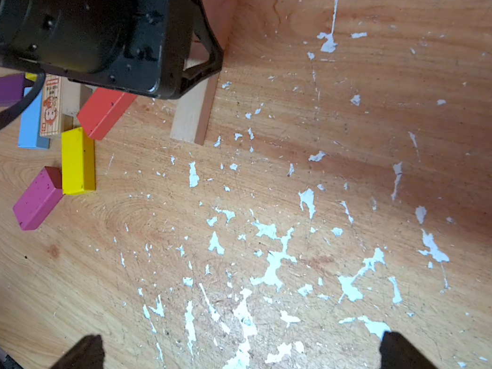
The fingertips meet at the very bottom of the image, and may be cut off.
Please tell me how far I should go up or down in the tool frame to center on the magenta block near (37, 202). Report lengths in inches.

down by 3.1

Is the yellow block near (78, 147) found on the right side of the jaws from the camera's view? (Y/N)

N.

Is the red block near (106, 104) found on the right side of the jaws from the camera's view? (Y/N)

N.

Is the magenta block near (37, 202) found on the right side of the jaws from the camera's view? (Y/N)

N.

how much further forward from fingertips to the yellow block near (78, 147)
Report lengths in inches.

8.5

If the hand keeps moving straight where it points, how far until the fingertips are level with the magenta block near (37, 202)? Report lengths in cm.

20.5

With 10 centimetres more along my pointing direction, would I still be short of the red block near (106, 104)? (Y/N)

Y.

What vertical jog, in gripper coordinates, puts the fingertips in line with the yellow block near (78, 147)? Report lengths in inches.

down by 1.1

